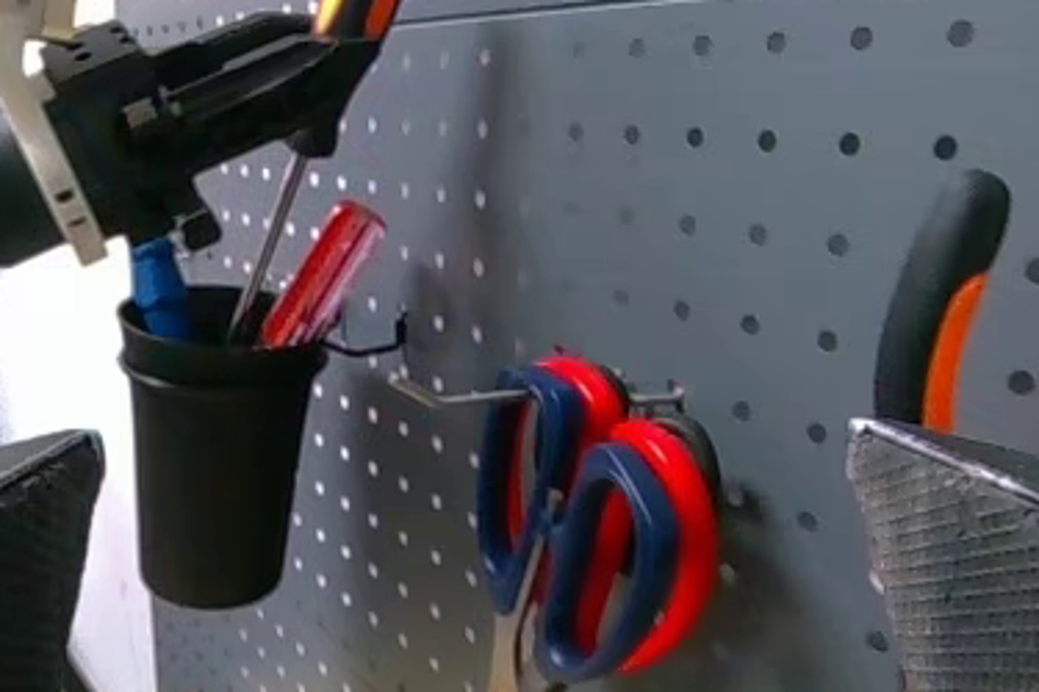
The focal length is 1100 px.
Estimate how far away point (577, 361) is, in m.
0.34
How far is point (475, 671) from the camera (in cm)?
45.4
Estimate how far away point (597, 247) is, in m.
0.35
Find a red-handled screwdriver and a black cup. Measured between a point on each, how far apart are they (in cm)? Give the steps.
Red-handled screwdriver: pixel (320, 275), depth ≈ 41.6 cm
Black cup: pixel (220, 463), depth ≈ 42.6 cm
Difference in the image plane ≈ 8.2 cm
Depth difference = 42.6 - 41.6 = 1.0 cm
Straight-line distance = sqrt(difference in the image plane^2 + depth difference^2) = sqrt(8.2^2 + 1.0^2) = 8.3 cm
